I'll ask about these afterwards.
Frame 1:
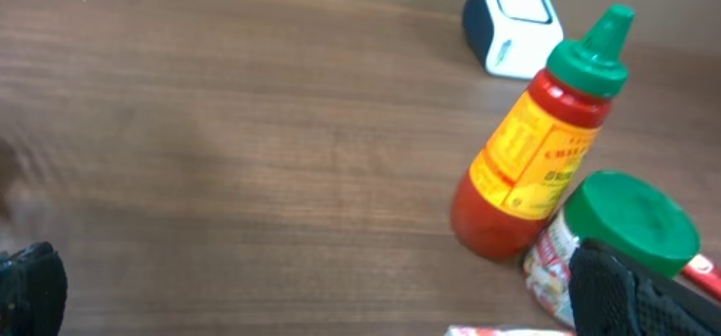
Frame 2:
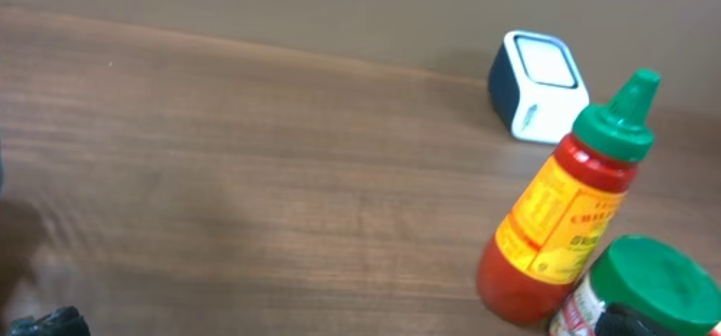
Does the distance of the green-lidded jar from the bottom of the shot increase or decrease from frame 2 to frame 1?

increase

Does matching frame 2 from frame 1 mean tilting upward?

yes

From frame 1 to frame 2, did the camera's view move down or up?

up

